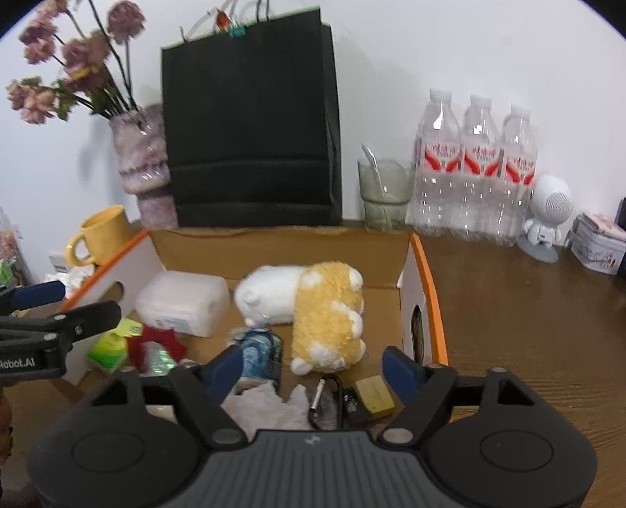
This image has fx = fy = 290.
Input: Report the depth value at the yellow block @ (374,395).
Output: 8.1 in
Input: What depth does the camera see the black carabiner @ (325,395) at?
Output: 8.0 in
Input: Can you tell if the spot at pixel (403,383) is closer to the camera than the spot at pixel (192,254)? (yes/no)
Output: Yes
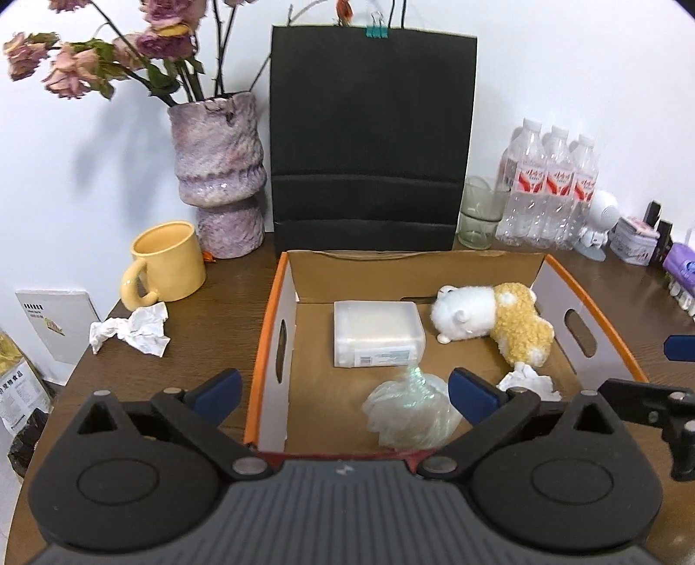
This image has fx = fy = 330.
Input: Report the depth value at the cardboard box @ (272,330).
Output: 10.2 in
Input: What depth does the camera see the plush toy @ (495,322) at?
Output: 12.4 in
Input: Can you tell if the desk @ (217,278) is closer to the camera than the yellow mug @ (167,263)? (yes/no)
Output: No
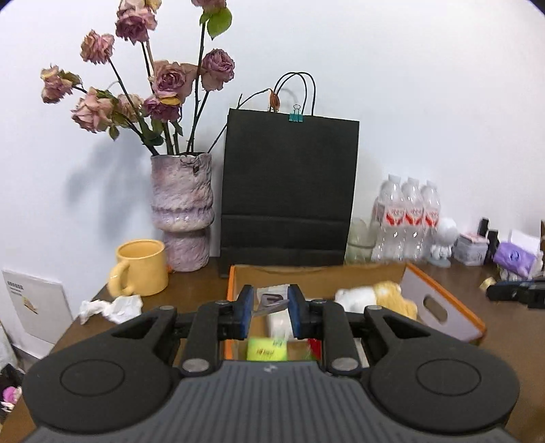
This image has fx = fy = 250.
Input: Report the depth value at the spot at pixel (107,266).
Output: 24.2 in
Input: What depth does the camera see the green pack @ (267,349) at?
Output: 11.4 in
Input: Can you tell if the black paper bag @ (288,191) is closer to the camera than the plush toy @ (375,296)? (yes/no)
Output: No
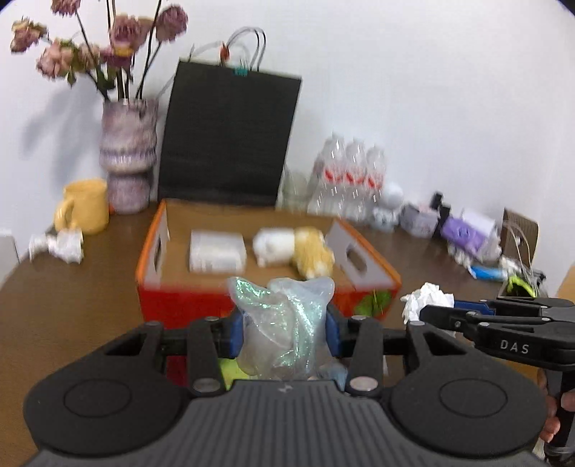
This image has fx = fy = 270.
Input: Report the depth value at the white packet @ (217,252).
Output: 15.1 in
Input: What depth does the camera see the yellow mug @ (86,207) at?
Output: 15.3 in
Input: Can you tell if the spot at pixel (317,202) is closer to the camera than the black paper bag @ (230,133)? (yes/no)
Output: No
